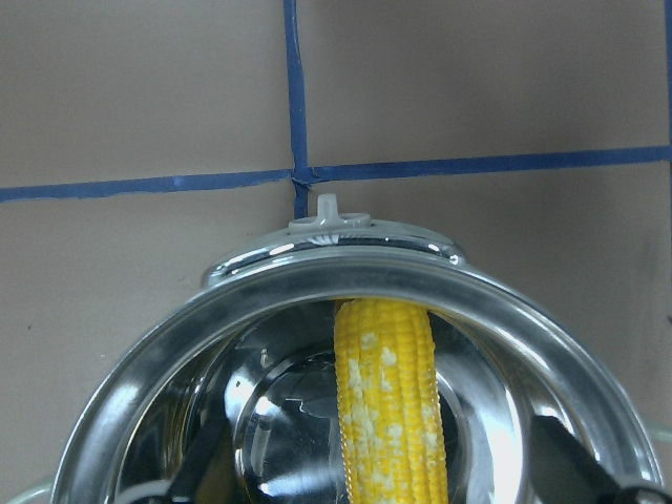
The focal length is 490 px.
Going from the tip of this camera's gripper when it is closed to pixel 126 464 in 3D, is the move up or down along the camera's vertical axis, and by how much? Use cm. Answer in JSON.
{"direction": "down", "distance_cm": 2.8}

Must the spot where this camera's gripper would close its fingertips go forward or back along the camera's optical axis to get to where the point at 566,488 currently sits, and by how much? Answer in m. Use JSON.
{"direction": "back", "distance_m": 0.040}

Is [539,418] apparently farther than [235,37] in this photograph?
No

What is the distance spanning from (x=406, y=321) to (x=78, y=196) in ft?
0.76

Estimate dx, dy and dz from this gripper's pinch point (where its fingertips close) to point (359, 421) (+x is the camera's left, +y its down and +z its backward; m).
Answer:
(0.003, 0.019, -0.062)

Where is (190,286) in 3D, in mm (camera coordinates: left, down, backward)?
(96, 21, -316)

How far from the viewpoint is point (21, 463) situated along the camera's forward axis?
0.32 metres

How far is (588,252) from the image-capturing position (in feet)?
1.02

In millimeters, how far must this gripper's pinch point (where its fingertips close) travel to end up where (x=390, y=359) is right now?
57

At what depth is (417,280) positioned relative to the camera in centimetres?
18.1

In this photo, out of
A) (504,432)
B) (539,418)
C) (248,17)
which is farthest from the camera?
(248,17)

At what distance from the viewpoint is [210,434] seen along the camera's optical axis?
135mm

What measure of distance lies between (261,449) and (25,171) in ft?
0.76

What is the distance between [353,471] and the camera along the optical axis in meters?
0.23

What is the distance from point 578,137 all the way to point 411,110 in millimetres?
107

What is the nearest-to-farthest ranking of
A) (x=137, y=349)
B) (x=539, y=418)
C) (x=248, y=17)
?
1. (x=539, y=418)
2. (x=137, y=349)
3. (x=248, y=17)

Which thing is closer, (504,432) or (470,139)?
(504,432)

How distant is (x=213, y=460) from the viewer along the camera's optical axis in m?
0.12

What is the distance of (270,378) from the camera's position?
0.27m

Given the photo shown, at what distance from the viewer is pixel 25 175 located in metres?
0.31

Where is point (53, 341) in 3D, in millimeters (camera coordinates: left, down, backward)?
(188, 58, -319)

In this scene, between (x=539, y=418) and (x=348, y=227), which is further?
(x=348, y=227)

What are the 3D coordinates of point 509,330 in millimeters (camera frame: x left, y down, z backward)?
(-64, 29, -184)

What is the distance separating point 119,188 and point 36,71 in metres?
0.09

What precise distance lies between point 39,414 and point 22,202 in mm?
140

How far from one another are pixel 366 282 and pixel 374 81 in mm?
175

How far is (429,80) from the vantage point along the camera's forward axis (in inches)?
12.12
